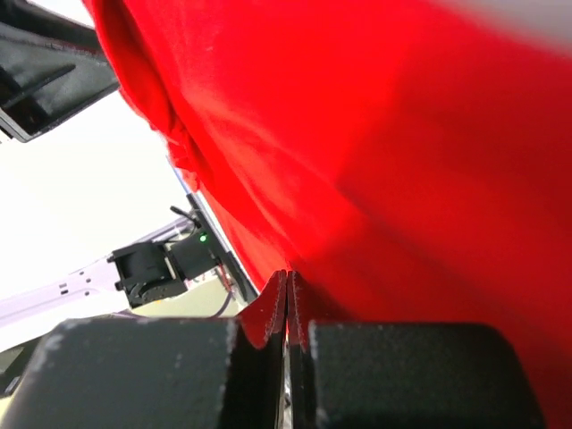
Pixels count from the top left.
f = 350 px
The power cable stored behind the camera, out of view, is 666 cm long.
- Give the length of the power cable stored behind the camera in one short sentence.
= The power cable is 666 cm long.
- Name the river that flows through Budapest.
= The Danube
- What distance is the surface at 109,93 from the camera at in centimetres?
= 23.8
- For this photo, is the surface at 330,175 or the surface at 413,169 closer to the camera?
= surface at 413,169
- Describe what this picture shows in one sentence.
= A close-up view from a robot's wrist or gripper camera shows bright red fabric, with dark gripper fingers at the bottom edge and black and white robotic equipment on the left against a pale background.
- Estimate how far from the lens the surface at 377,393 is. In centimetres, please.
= 3.4
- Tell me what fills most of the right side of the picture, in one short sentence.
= It is a piece of bright red cloth.
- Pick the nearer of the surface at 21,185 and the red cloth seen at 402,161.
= red cloth seen at 402,161
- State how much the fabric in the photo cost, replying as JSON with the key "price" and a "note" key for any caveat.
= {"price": null, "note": "The price can't be told from the photo."}
